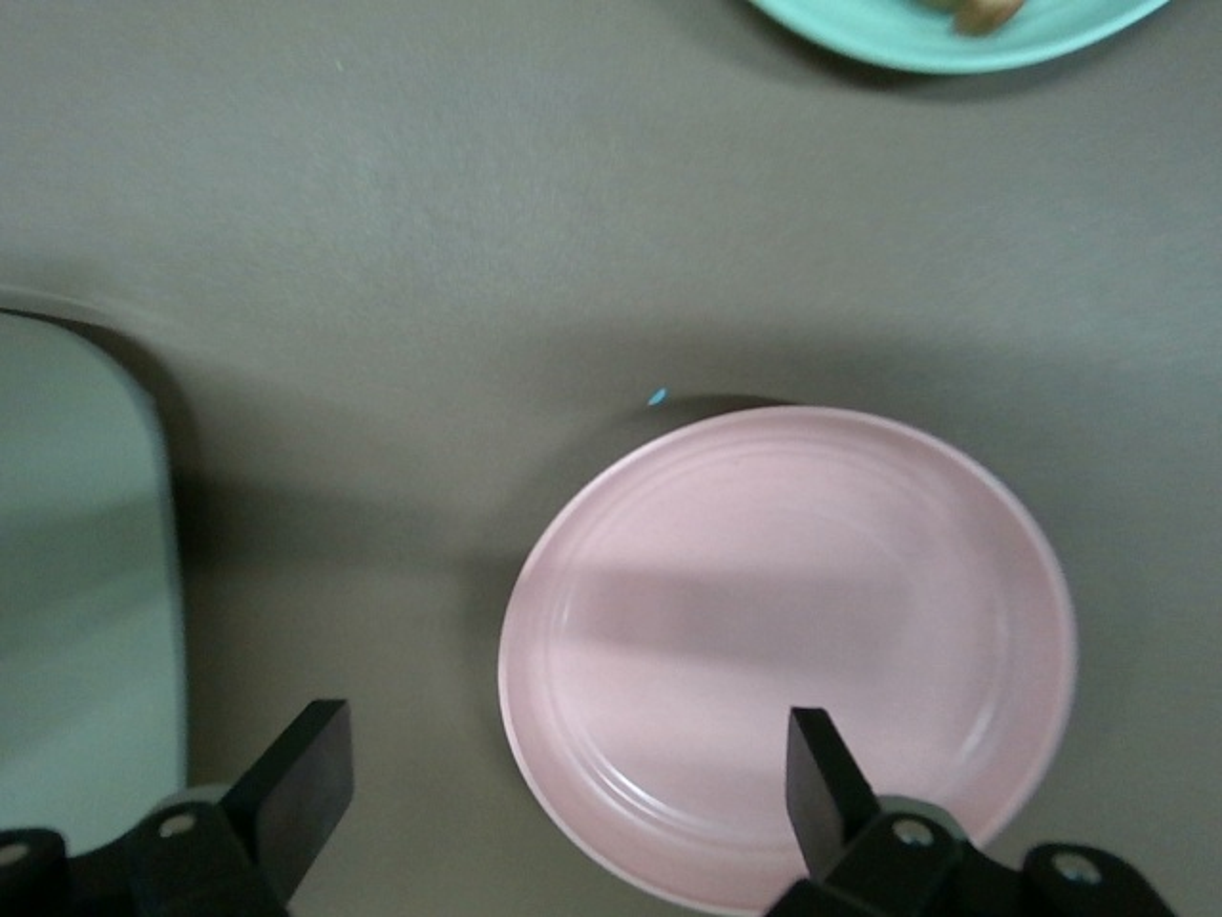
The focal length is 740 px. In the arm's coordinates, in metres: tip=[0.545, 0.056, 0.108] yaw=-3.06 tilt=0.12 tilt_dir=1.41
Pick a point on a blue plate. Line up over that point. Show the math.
Blue plate: pixel (892, 33)
Going straight down, the gripper lands at: (596, 577)
Error right in the image ≈ 0.095 m
Error up in the image ≈ 0.175 m
Image right, in the arm's axes = (cos(yaw), sin(yaw)) = (cos(-3.06), sin(-3.06)) = (-0.997, -0.082)
Image up, in the arm's axes = (-sin(yaw), cos(yaw)) = (0.082, -0.997)
Move = error right · image right + error up · image up = 0.095 · (-0.997, -0.082) + 0.175 · (0.082, -0.997) = (-0.080, -0.182) m
New position = tip + move = (0.545, 0.056) + (-0.080, -0.182) = (0.465, -0.126) m
Length of the move = √((-0.080)² + (-0.182)²) = 0.199 m
Lined up before the move (within 0.02 m)? 0.199 ≥ 0.02, so no
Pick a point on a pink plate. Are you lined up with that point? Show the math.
Pink plate: pixel (770, 562)
Going straight down, the gripper lands at: (596, 577)
Error right in the image ≈ 0.064 m
Error up in the image ≈ 0.004 m
Image right, in the arm's axes = (cos(yaw), sin(yaw)) = (cos(-3.06), sin(-3.06)) = (-0.997, -0.082)
Image up, in the arm's axes = (-sin(yaw), cos(yaw)) = (0.082, -0.997)
Move = error right · image right + error up · image up = 0.064 · (-0.997, -0.082) + 0.004 · (0.082, -0.997) = (-0.063, -0.009) m
New position = tip + move = (0.545, 0.056) + (-0.063, -0.009) = (0.482, 0.047) m
Length of the move = √((-0.063)² + (-0.009)²) = 0.064 m
Lined up (within 0.02 m)? 0.064 ≥ 0.02, so no
